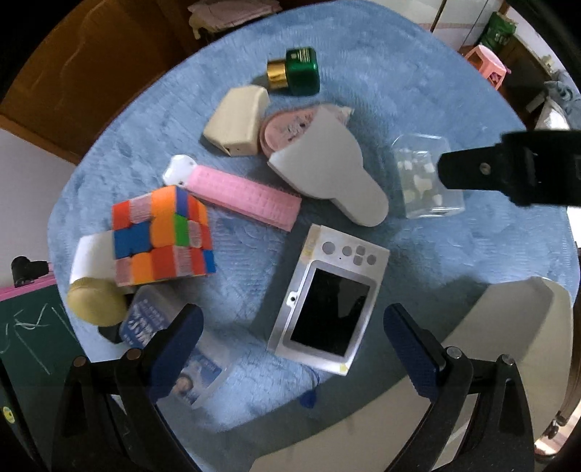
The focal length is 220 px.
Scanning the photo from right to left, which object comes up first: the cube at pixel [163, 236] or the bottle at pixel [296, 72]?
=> the bottle
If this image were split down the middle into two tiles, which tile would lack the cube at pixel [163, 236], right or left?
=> right
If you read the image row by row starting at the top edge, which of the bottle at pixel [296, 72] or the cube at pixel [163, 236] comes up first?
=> the bottle
